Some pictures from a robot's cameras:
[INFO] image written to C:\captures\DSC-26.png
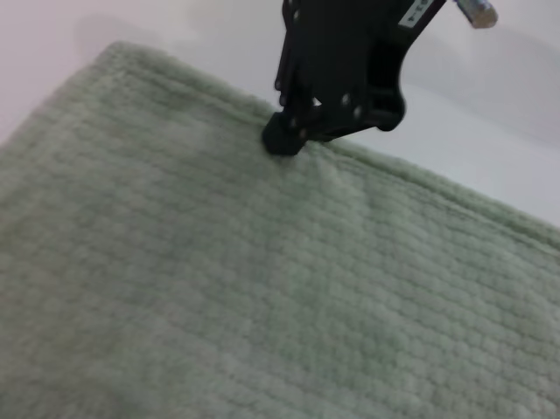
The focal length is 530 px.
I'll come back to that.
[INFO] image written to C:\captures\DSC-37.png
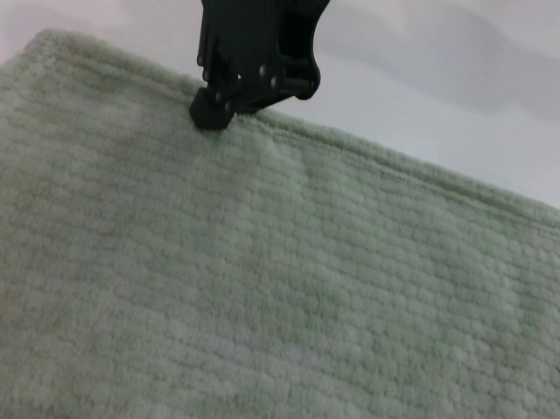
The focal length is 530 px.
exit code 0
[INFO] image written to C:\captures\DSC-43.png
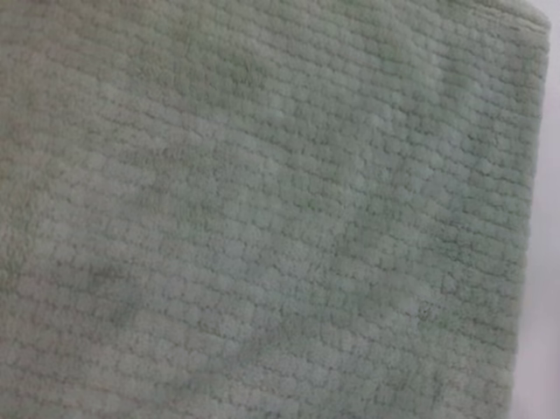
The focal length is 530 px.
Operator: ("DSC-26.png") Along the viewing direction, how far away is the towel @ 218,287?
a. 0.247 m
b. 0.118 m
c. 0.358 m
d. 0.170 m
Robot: a
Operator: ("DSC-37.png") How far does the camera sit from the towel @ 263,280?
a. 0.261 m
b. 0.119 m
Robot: a
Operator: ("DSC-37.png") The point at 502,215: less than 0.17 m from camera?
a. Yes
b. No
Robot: b
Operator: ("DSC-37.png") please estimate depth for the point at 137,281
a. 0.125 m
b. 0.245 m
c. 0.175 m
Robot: b
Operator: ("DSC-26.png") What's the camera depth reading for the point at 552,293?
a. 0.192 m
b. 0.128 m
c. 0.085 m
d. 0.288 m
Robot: d
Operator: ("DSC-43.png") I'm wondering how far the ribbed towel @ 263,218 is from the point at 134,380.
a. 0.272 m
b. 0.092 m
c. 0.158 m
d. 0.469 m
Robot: b
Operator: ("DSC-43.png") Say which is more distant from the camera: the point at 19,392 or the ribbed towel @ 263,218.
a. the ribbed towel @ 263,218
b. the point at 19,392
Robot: a
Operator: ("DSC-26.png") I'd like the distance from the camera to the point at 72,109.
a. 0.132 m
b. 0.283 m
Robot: b
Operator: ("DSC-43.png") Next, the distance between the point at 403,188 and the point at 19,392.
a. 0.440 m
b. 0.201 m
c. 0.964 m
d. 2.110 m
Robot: b
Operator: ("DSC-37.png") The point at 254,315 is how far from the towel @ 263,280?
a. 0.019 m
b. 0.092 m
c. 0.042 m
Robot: a
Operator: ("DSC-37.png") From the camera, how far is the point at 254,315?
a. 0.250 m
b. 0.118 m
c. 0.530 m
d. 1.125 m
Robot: a
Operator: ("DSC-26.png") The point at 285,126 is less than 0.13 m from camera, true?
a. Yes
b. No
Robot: b
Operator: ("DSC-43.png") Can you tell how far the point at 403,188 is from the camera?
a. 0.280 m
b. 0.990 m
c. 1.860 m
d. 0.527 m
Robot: a
